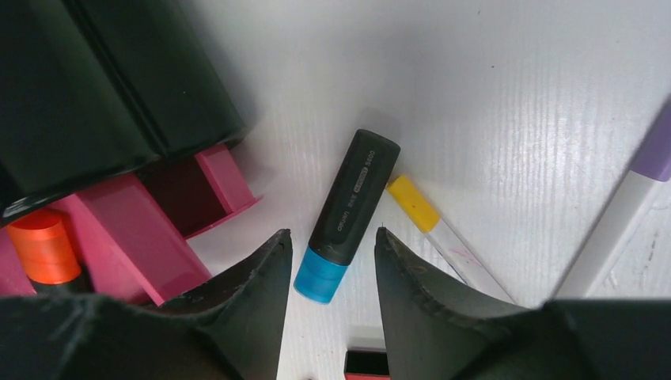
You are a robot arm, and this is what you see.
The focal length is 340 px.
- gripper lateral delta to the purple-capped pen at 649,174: right by 13 cm
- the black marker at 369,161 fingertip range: 4 cm
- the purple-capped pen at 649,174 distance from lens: 13 cm
